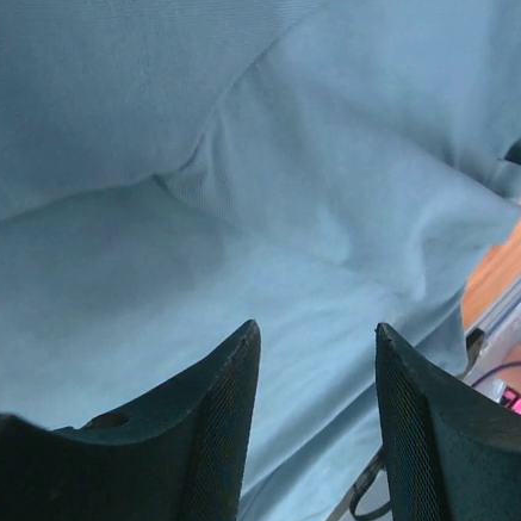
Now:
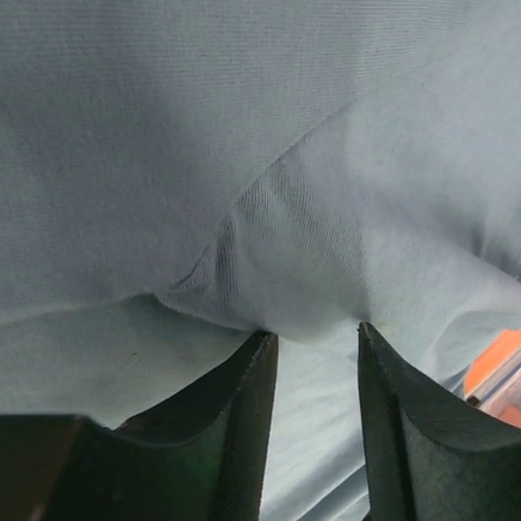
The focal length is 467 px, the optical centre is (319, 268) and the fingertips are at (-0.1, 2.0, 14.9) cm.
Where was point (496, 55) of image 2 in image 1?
out of view
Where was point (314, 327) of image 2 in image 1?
[304, 229]
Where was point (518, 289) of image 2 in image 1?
[492, 198]
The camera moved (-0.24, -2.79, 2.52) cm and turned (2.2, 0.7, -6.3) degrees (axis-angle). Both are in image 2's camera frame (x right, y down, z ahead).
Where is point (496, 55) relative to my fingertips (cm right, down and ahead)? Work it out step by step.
In image 1: out of view, so can't triangulate
Depth ≈ 13.0 cm
Right of the camera = (x − centre x) × depth ÷ focal length = (496 − 319) × 13.0 ÷ 467 = 4.9 cm
Down from the camera = (y − centre y) × depth ÷ focal length = (55 − 268) × 13.0 ÷ 467 = -5.9 cm
From the fingertips = (right, down, depth) − fingertips = (4.9, -5.9, 13.0) − (-0.1, 2.0, 14.9) = (5.0, -7.9, -1.9) cm
Between the fingers? no
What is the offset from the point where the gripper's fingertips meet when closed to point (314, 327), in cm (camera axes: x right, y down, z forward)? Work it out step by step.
In image 1: (304, 229)
Lens distortion: small
Corrected for the turn = (304, 229) rotated by (-2.2, -0.7, 6.3) degrees = (302, 245)
Parallax in y = 245 − 327 = -82 px
Pixels from centre = 245 − 268 = -23 px
Depth = (focal length × move down − pixels from centre × move ahead) ÷ parallax = (467 × (-2.79) − (-23) × 2.52) ÷ (-82) = (-1302.93 − (-57.96)) ÷ (-82) = -1244.97 ÷ (-82) = 15.2 cm
Right of the camera = (x − centre x) × depth ÷ focal length = (314 − 319) × 15.2 ÷ 467 = -0.2 cm
Down from the camera = (y − centre y) × depth ÷ focal length = (327 − 268) × 15.2 ÷ 467 = 1.9 cm
From the fingertips = (right, down, depth) − fingertips = (-0.2, 1.9, 15.2) − (-0.1, 2.0, 14.9) = (-0.1, -0.1, 0.3) cm
Between the fingers? yes
